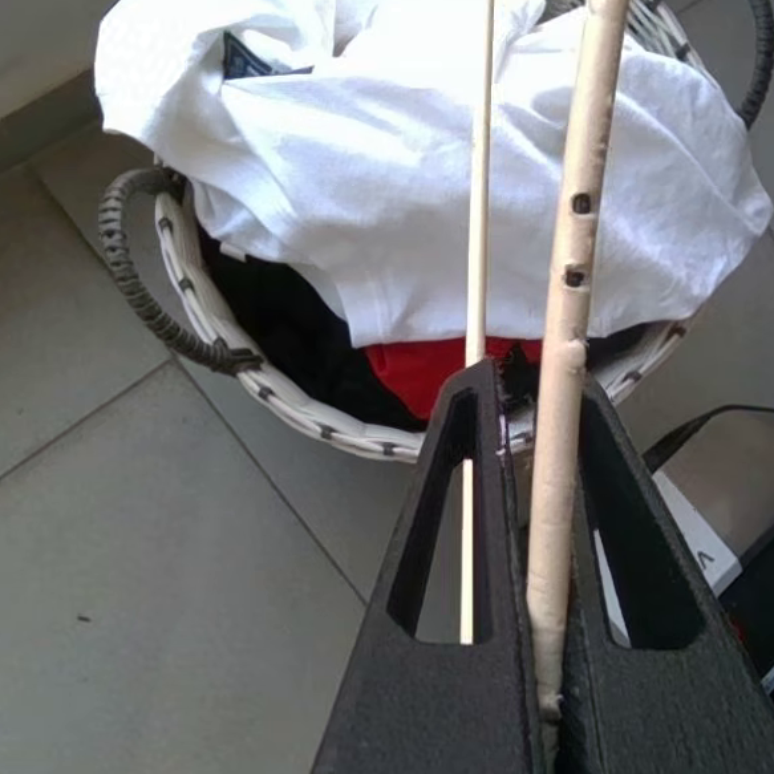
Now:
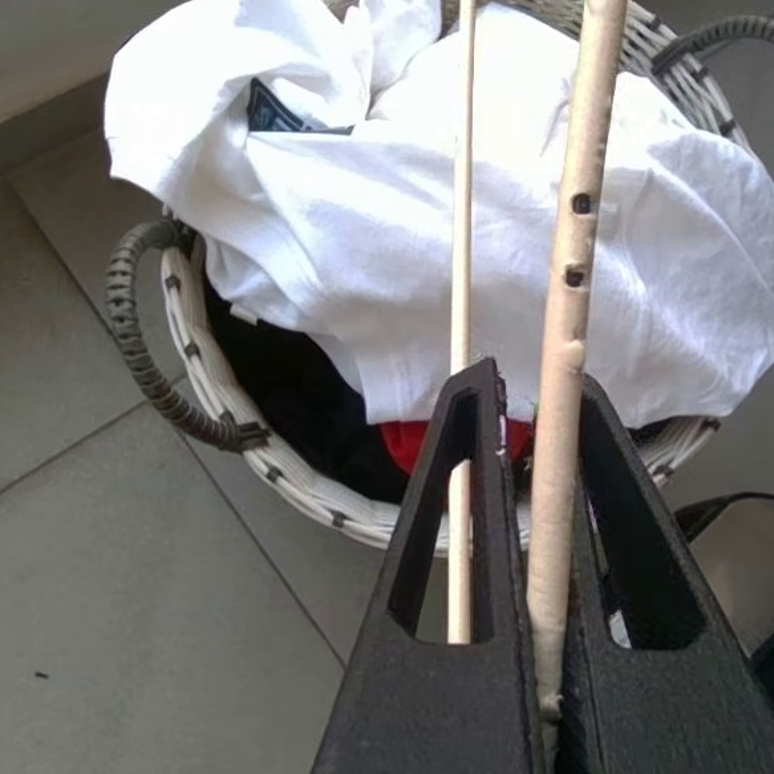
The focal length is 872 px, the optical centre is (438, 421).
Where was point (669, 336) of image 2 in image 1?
[622, 242]
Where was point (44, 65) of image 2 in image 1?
[53, 51]
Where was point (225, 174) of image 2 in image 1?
[204, 120]
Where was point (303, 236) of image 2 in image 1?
[276, 172]
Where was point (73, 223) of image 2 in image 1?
[91, 201]
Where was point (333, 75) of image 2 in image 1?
[299, 24]
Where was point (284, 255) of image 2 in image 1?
[263, 191]
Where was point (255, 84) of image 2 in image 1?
[227, 37]
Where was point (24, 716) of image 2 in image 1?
[70, 656]
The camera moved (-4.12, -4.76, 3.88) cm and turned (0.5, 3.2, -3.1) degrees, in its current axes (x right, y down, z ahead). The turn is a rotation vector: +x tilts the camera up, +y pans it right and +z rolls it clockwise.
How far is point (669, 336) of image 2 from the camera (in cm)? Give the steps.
In image 1: (622, 242)
Lens distortion: small
Corrected for the turn = (622, 242) rotated by (-0.5, -3.2, 3.1) degrees = (580, 261)
Disparity in x = 580 - 669 = -89 px
Pixels from centre = 580 - 438 = 142 px
Depth = (focal length × move right - pixels from centre × move ahead) / disparity = (872 × (-4.12) - 142 × 3.88) / (-89) = (-3592.64 - 550.96) / (-89) = -4143.6 / (-89) = 46.6 cm
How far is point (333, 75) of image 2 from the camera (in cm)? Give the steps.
In image 1: (299, 24)
Lens distortion: small
Corrected for the turn = (299, 24) rotated by (-0.5, -3.2, 3.1) degrees = (271, 21)
Disparity in x = 271 - 333 = -62 px
Pixels from centre = 271 - 438 = -167 px
Depth = (focal length × move right - pixels from centre × move ahead) / disparity = (872 × (-4.12) - (-167) × 3.88) / (-62) = (-3592.64 - (-647.96)) / (-62) = -2944.68 / (-62) = 47.5 cm
